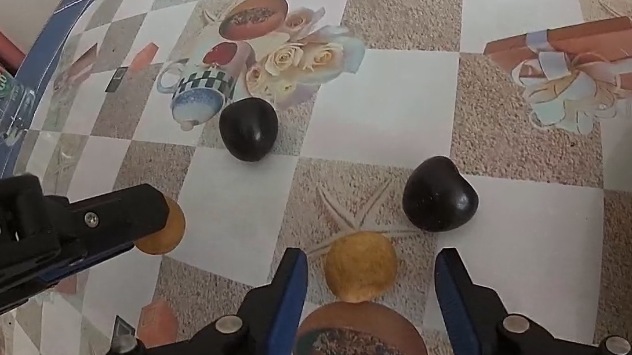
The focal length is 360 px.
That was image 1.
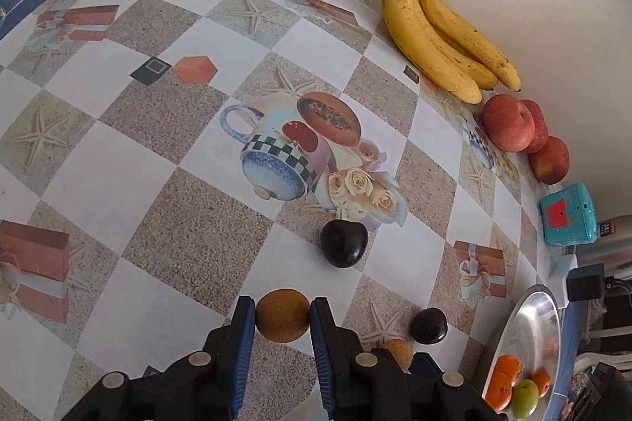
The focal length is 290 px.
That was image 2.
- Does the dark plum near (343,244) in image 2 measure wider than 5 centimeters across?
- no
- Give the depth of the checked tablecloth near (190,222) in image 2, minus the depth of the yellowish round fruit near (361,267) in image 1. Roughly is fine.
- 4 centimeters
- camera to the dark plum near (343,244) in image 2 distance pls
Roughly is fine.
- 16 centimeters
